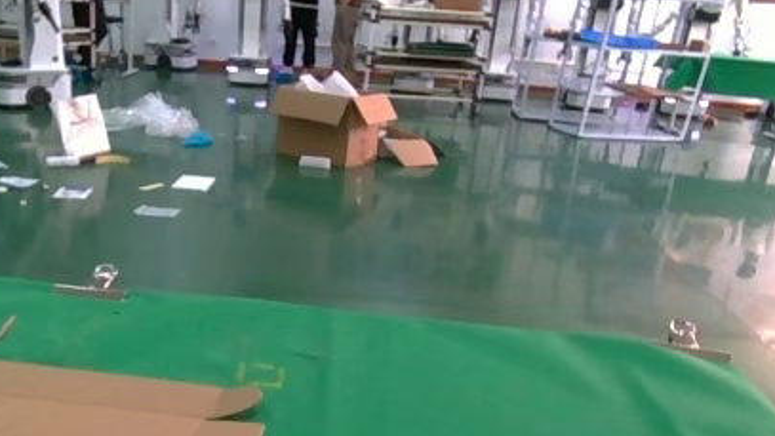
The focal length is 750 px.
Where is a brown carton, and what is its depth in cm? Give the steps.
Position in the image: (320, 124)
Opposite edges: (279, 123), (377, 132)
Size in the image = √((377 - 279)² + (132 - 123)²) = 98 px
True size ≈ 56.8 cm
Distance from the camera = focal length · true size / size in the image = 750 · 56.8 / 98 = 434.7 cm
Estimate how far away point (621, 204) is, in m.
3.834
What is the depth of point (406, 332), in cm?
72.2
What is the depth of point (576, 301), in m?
2.772
